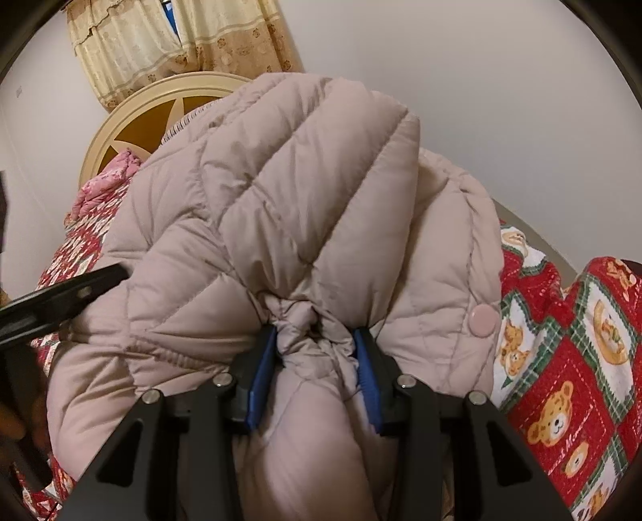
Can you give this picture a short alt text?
Black gripper jaws with blue inner pads grasp a pale pinkish-beige puffer garment in a bedroom with a patterned red bedspread.

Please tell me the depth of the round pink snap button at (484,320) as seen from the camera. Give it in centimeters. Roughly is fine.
9

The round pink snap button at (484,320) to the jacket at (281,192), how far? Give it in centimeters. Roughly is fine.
10

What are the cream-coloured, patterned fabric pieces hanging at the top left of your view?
Curtains

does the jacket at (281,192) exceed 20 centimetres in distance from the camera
No

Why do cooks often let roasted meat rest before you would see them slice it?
Resting helps the meat hold on to more of its juices when it is cut.

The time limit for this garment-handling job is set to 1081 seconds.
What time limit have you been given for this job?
1081 seconds

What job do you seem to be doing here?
I seem to be handling a quilted, padded garment over a bed, perhaps to fold or arrange it.

